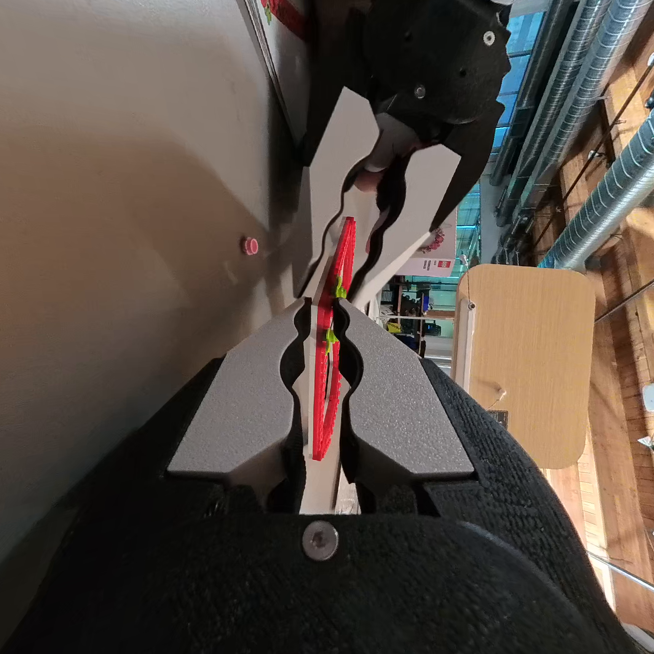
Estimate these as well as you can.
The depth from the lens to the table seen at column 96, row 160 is 7.2 centimetres.
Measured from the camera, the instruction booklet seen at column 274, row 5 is 14.6 centimetres away.
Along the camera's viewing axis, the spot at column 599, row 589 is 4.8 centimetres out.
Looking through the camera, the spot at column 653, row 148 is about 244.2 centimetres away.
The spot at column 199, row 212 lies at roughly 10.8 centimetres from the camera.
